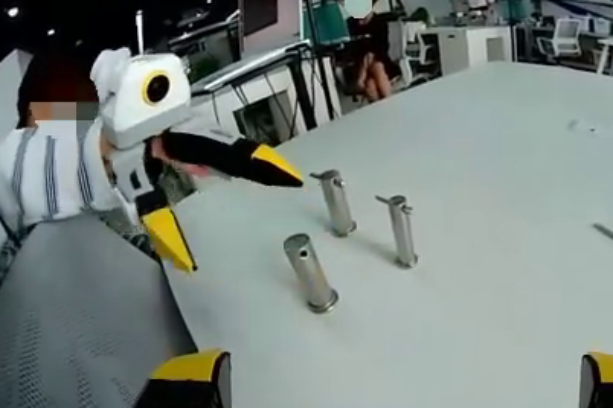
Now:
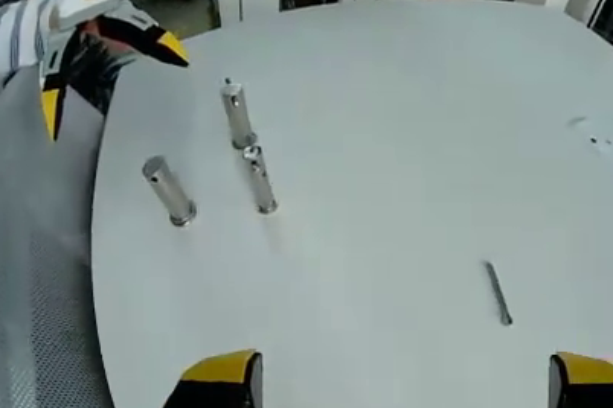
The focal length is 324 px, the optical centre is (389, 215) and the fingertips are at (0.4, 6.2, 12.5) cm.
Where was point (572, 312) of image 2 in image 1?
out of view
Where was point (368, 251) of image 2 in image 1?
[511, 254]
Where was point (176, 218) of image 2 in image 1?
[318, 305]
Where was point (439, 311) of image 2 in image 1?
[589, 264]
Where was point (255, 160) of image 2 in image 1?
[401, 207]
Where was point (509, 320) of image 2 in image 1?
out of view
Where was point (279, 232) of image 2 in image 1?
[431, 273]
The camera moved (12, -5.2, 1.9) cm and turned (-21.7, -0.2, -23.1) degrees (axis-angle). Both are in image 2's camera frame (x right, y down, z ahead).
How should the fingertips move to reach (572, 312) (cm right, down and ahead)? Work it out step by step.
Same point in image 1: out of view, so can't triangulate
Depth by eye ~ 23.0 cm
Right of the camera ~ 15.2 cm
Down from the camera ~ 8.1 cm
From the fingertips = (right, down, depth) - fingertips = (15.2, 8.1, 23.0) - (0.4, 6.2, 12.5) = (14.8, 1.9, 10.5) cm
Between the fingers? no
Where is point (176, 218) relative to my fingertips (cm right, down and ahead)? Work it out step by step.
Same point in image 1: (318, 305)
Lens distortion: too large to triangulate
Depth by eye ~ 22.6 cm
Right of the camera ~ -17.7 cm
Down from the camera ~ 0.2 cm
From the fingertips = (right, down, depth) - fingertips = (-17.7, 0.2, 22.6) - (0.4, 6.2, 12.5) = (-18.1, -6.0, 10.1) cm
Between the fingers? no
